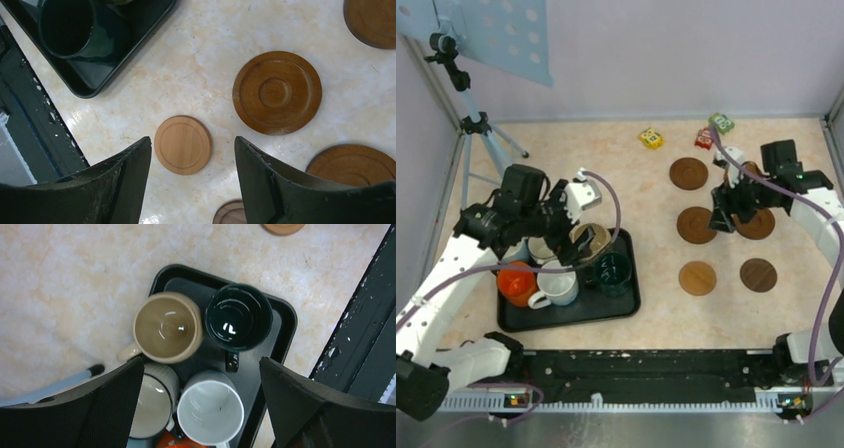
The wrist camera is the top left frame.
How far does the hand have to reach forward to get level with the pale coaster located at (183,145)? 78 mm
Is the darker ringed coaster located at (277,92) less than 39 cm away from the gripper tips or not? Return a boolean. true
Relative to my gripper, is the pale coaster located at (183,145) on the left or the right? left
